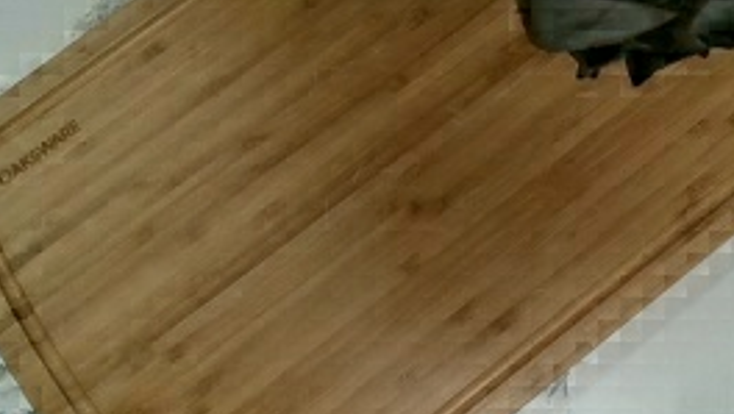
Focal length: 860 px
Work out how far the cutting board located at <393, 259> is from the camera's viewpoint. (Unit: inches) 16.7 in.
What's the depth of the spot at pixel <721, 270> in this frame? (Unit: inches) 16.3 in.
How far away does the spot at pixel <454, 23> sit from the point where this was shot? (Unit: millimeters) 449 mm.
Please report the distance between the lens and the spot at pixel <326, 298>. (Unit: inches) 16.7 in.
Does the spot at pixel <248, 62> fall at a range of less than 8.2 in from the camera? No.
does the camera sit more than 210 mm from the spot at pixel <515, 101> Yes.
